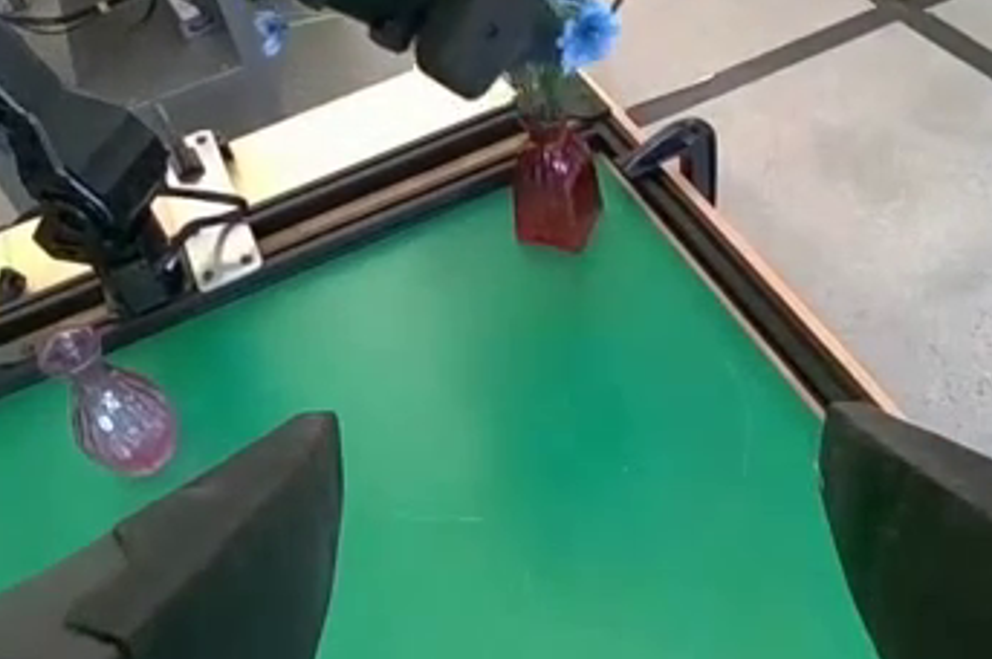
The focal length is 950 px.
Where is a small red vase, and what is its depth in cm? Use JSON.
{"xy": [556, 171], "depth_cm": 62.2}
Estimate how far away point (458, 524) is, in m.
0.56
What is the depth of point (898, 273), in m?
1.66
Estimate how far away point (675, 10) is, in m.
2.29
